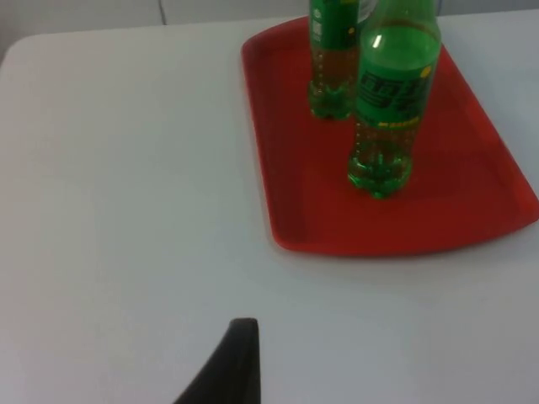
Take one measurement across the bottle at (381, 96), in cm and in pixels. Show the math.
True size ≈ 5.8 cm
Edge pixels: (356, 94), (427, 101)
Apparent size = sqrt((427 - 356)^2 + (101 - 94)^2) = 71 px
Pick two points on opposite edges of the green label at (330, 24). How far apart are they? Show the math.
True size ≈ 4.6 cm
Edge pixels: (309, 24), (356, 24)
Apparent size = 356 - 309 = 47 px
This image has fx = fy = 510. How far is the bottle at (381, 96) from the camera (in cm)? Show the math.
Depth = focal length * true size / apparent size = 510 * 5.8 / 71 = 41.7 cm
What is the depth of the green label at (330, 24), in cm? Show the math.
Depth = focal length * true size / apparent size = 510 * 4.6 / 47 = 49.9 cm
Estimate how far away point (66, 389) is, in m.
0.399
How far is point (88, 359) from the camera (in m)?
0.413
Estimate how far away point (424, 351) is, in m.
0.413
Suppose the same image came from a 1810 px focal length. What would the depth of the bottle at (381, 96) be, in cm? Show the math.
Depth = focal length * true size / apparent size = 1810 * 5.8 / 71 = 147.9 cm
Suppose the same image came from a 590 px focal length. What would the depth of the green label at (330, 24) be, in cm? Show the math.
Depth = focal length * true size / apparent size = 590 * 4.6 / 47 = 57.7 cm
